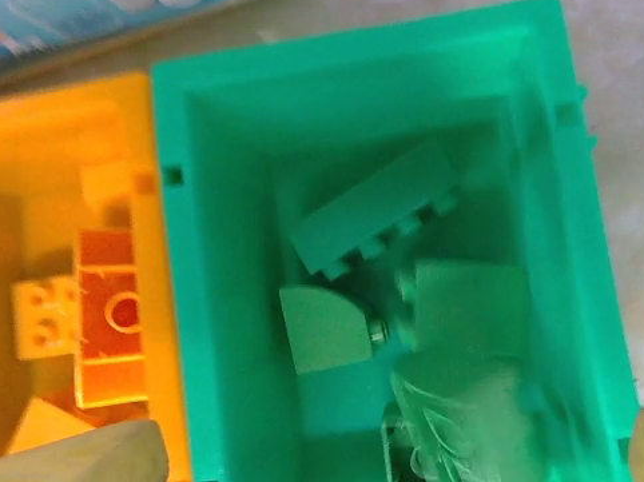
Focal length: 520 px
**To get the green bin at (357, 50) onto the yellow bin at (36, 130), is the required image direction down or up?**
down

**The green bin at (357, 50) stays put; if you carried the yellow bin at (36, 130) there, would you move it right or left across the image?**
right

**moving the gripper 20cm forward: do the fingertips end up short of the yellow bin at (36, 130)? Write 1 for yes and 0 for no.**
0

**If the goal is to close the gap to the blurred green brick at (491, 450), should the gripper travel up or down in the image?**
down

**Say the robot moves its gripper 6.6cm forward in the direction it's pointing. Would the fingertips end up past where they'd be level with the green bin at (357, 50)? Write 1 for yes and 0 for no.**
0

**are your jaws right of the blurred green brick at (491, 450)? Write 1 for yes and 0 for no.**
0

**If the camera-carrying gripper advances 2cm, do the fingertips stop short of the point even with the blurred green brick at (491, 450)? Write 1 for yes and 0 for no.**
1

